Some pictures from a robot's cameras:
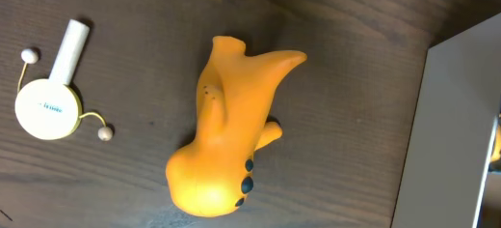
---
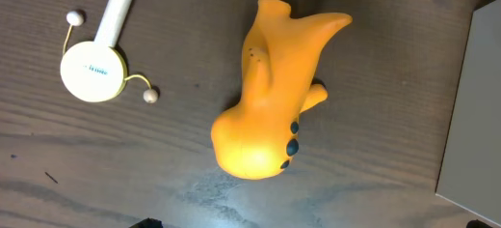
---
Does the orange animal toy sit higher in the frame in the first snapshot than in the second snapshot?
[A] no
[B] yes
A
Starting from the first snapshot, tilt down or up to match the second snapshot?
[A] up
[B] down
B
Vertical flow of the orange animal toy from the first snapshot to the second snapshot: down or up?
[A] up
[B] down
A
